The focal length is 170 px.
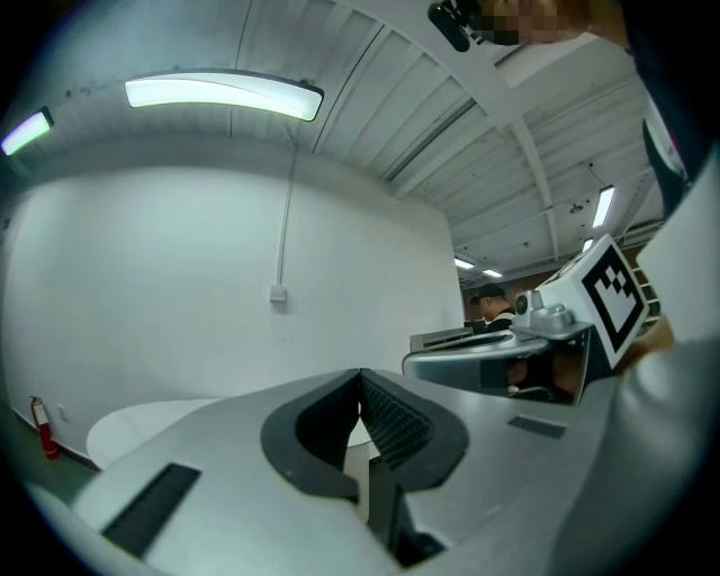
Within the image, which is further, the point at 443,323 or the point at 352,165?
the point at 443,323

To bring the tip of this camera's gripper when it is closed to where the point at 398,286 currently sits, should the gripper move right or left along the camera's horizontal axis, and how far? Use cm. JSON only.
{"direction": "right", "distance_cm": 32.6}

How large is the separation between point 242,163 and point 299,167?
0.44m

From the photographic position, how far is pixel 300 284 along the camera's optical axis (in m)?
1.01

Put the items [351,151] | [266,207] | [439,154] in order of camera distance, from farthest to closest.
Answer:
[351,151]
[439,154]
[266,207]

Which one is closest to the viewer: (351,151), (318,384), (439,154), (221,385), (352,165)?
(318,384)

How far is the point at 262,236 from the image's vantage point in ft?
3.08

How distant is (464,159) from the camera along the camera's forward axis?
49.77 inches

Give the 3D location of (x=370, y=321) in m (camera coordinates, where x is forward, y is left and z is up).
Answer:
(1.194, -0.085, -0.250)

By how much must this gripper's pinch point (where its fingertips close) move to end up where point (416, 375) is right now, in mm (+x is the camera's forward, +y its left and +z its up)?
(-8, -31, -6)

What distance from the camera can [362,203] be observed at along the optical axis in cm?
138.2

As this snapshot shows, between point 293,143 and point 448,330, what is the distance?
7.191 ft

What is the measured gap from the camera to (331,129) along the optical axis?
1053 millimetres

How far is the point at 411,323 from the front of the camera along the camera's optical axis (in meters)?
1.39

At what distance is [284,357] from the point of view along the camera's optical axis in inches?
34.49

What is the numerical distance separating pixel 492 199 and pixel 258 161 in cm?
264.0

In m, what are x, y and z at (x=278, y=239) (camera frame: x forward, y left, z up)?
(0.987, 0.503, 0.297)

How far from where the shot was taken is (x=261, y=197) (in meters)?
0.97

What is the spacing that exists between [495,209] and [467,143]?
1.53m

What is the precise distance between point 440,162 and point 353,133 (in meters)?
0.75

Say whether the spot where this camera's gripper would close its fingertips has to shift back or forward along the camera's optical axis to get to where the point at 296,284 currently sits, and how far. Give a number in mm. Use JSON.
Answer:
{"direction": "forward", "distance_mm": 884}

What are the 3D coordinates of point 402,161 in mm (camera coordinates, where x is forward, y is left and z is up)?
(1366, -410, 1180)

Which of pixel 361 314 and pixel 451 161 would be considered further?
pixel 451 161

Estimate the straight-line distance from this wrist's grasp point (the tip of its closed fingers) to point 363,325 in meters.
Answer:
1.08

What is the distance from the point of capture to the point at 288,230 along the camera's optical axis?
102.7 centimetres

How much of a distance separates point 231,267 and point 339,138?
128.5 cm

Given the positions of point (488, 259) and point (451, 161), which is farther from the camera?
point (488, 259)
